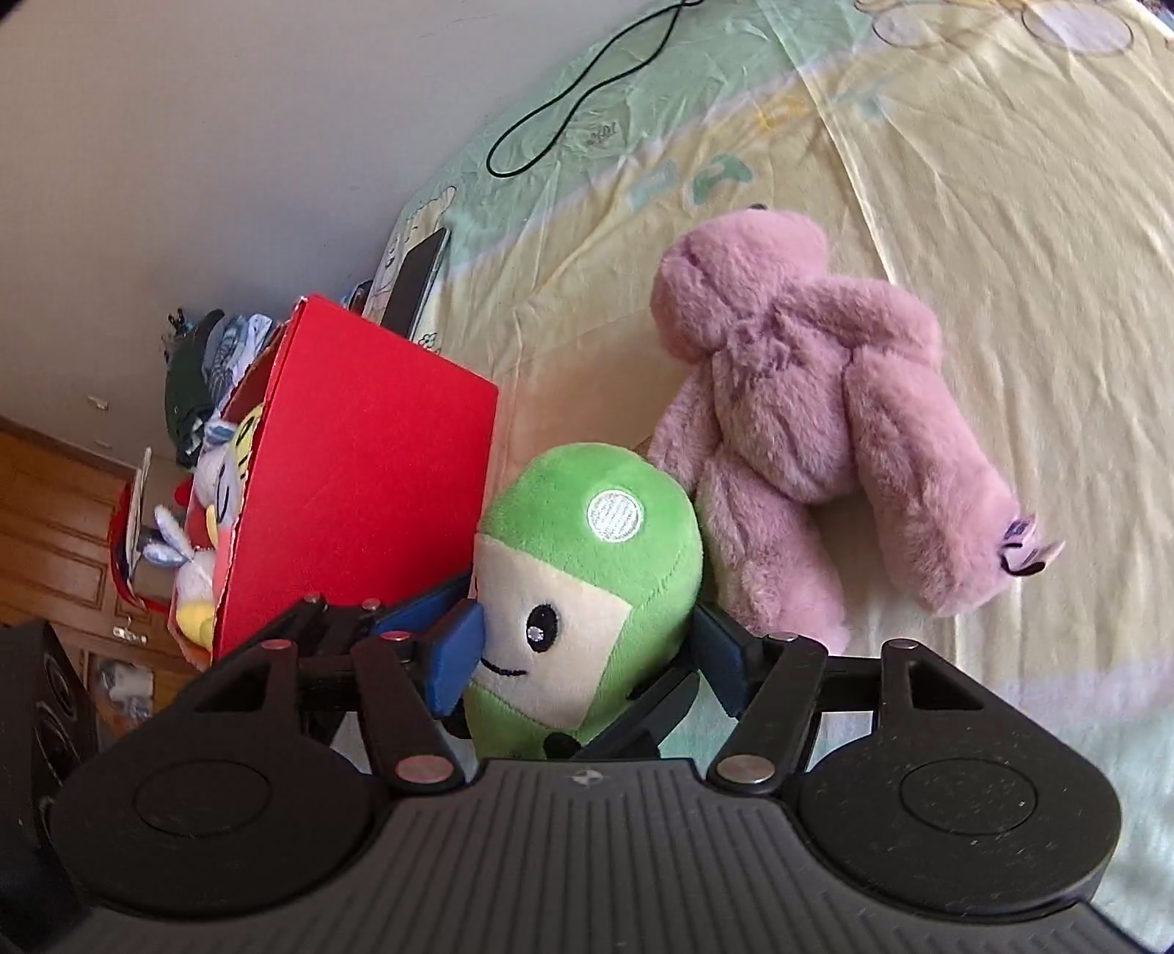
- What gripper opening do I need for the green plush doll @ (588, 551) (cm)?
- 5.3cm
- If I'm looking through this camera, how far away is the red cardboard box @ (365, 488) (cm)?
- 24.2cm
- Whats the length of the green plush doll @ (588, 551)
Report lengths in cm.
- 7.4cm
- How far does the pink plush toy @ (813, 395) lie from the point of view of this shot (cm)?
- 13.6cm
